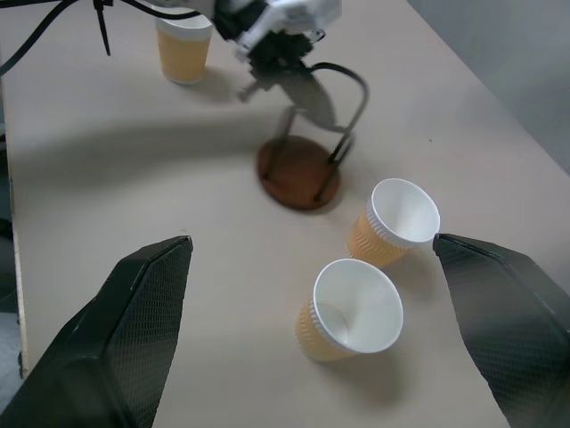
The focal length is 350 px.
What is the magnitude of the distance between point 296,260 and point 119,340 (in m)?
0.317

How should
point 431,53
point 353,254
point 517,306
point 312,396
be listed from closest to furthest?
point 517,306 < point 312,396 < point 353,254 < point 431,53

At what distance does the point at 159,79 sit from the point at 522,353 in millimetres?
482

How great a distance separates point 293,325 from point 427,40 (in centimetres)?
70.6

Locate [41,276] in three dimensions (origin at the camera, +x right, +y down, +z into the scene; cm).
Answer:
(-20.5, 5.4, 29.8)

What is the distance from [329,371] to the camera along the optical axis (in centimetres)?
31.9

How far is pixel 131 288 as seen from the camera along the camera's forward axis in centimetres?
6.8

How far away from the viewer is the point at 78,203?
34.2 cm

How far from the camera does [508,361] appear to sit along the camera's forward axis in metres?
0.071

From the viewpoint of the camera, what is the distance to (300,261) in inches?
14.70

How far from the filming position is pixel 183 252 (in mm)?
95

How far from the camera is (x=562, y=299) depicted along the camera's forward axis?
6.6 centimetres

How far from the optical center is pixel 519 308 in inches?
2.71

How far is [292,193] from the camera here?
411mm

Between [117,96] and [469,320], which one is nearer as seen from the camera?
[469,320]

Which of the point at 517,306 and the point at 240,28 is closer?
the point at 517,306

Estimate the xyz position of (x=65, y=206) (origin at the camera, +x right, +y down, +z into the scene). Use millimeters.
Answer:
(-207, -7, 337)

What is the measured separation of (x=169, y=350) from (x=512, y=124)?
776mm

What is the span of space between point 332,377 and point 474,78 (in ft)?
2.270

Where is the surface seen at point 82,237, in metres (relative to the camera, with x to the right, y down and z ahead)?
(-0.184, 0.022, 0.325)

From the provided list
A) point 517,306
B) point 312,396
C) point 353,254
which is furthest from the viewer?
point 353,254

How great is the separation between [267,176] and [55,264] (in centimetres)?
23.1

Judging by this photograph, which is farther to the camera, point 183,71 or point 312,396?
point 183,71
